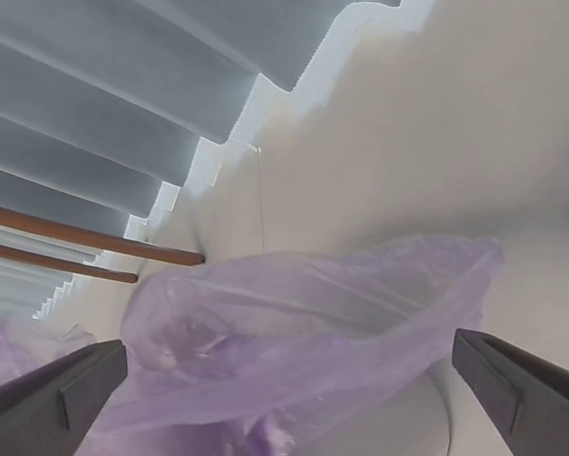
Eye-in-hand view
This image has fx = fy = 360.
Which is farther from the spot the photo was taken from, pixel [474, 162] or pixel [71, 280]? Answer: Pixel [71, 280].
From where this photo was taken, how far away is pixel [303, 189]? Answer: 534 millimetres.
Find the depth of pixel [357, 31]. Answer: 513 millimetres.
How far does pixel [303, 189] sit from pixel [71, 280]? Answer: 1375 millimetres.
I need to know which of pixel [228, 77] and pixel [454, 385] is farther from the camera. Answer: Pixel [228, 77].
